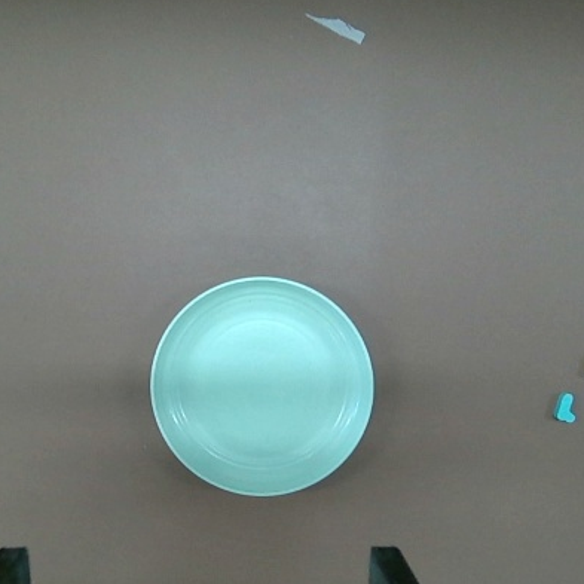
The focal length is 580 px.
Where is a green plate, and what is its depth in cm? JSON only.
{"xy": [260, 372], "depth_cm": 52.9}
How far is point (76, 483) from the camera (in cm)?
55.5
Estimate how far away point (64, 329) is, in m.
0.538
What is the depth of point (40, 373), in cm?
54.4
